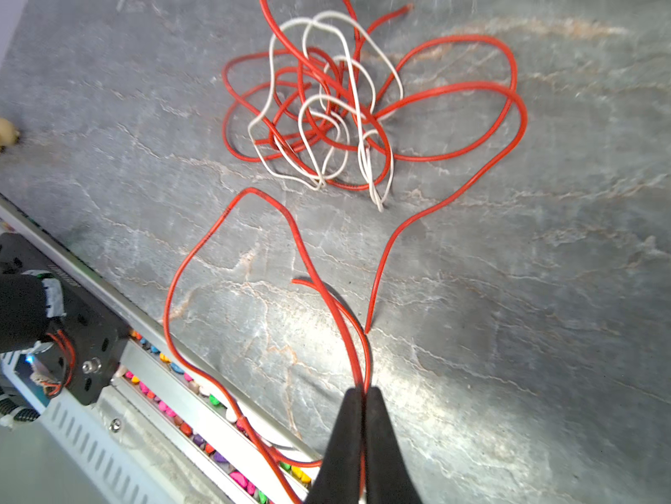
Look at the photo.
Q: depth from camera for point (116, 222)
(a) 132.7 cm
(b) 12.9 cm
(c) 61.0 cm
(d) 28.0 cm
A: d
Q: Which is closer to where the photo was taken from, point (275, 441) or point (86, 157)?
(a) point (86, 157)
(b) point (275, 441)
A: b
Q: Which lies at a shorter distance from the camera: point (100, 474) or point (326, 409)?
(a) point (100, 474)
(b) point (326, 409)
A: b
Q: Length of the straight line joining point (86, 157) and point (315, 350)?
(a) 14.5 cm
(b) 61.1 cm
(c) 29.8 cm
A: c
